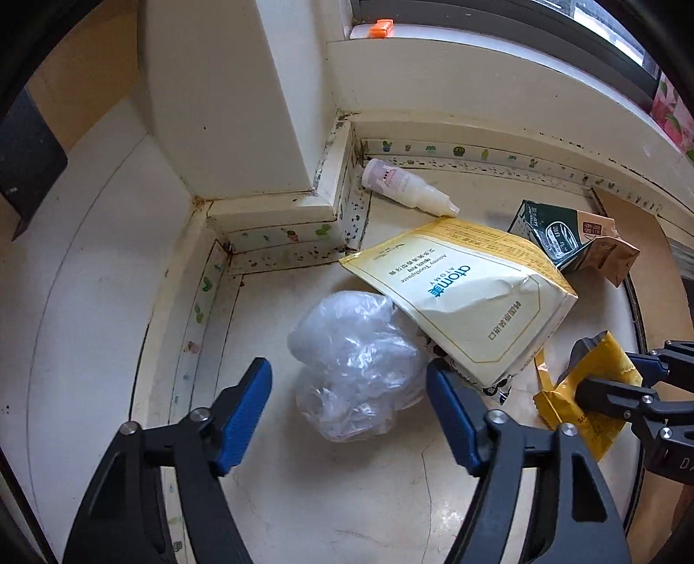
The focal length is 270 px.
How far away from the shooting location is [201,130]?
0.363ft

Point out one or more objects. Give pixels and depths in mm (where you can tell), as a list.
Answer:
- cream toothpaste box (469, 295): 97 mm
- crumpled clear plastic bag (356, 365)

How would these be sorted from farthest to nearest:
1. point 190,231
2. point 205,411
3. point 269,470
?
1. point 190,231
2. point 269,470
3. point 205,411

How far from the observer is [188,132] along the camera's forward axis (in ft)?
0.363

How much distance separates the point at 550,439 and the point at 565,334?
0.349 ft

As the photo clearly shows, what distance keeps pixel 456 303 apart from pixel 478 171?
16.7 centimetres

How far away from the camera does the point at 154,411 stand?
0.379ft

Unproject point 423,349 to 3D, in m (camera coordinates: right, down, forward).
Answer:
(0.031, 0.022, 0.102)

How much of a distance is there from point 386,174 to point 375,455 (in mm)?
175

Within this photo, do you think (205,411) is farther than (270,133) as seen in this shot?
No

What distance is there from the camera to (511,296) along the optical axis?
0.088 meters

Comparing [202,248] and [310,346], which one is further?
[202,248]

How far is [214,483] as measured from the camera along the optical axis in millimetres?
49

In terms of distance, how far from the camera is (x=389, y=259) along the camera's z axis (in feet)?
0.453

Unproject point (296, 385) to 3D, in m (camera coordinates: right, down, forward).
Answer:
(-0.027, 0.052, 0.144)

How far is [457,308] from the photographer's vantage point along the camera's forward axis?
9.7 cm

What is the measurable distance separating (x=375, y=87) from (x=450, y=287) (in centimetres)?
17.3

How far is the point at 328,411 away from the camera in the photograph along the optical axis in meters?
0.099
